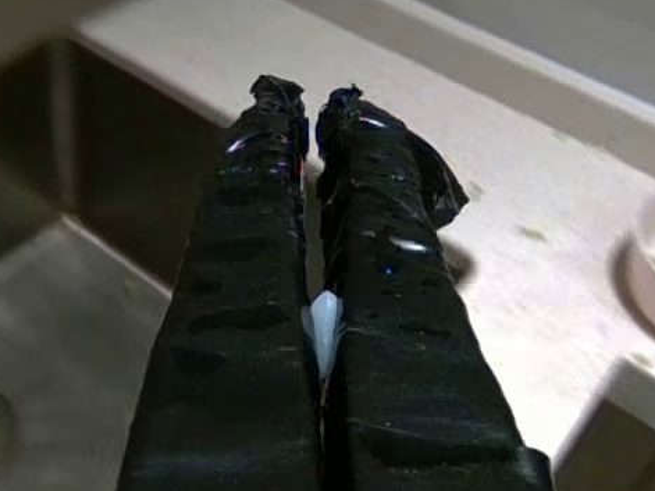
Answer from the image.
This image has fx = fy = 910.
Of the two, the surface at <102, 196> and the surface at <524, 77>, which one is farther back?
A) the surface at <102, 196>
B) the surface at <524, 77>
A
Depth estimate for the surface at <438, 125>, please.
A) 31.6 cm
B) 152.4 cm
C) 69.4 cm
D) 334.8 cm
C
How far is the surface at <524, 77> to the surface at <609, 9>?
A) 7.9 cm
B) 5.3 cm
A
